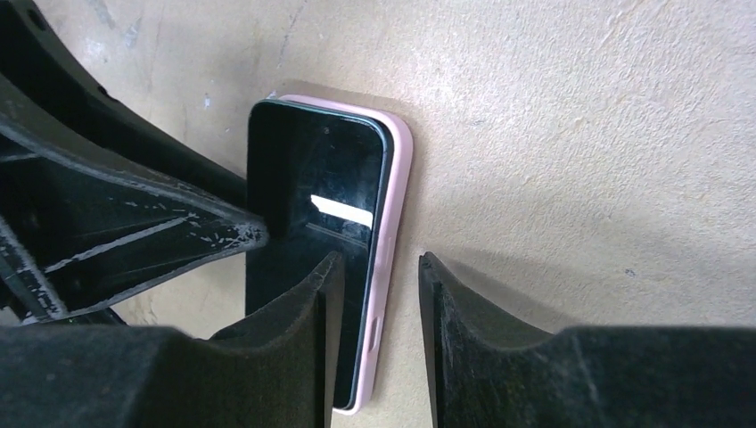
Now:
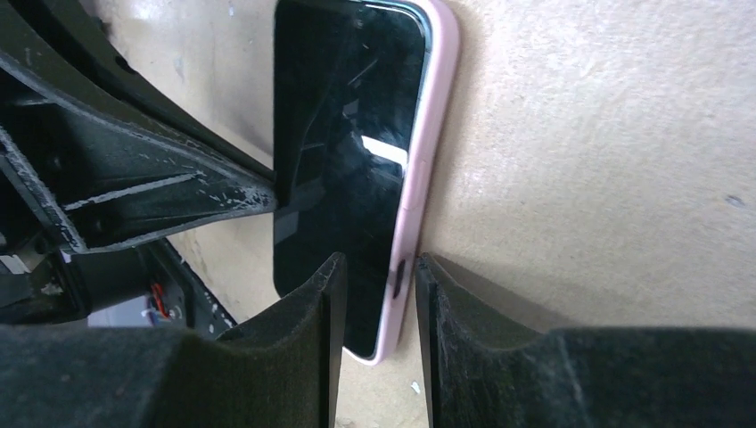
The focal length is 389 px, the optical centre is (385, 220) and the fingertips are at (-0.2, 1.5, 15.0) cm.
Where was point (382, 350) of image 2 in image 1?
[360, 399]
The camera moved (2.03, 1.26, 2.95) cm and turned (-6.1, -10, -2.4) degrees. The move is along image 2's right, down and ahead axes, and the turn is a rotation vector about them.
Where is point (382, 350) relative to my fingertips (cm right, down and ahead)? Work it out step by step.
In image 1: (360, 399)
Lens distortion: small
With the camera's turn undone = (360, 399) rotated by (6.1, 10, 2.4) degrees = (421, 352)
Parallax in x = 421 - 382 = 39 px
Pixels from centre = 421 - 385 = 36 px
Depth = (focal length * move right - pixels from centre * move ahead) / parallax = (389 * 2.03 - 36 * 2.95) / 39 = (789.67 - 106.2) / 39 = 683.47 / 39 = 17.5 cm
Right of the camera = (x - centre x) * depth / focal length = (382 - 385) * 17.5 / 389 = -0.1 cm
Down from the camera = (y - centre y) * depth / focal length = (350 - 220) * 17.5 / 389 = 5.8 cm
Offset = (right, down, depth) - fingertips = (-0.1, 5.8, 17.5) - (-0.2, 1.5, 15.0) = (0.1, 4.3, 2.5) cm
Is that point where the fingertips would close? no
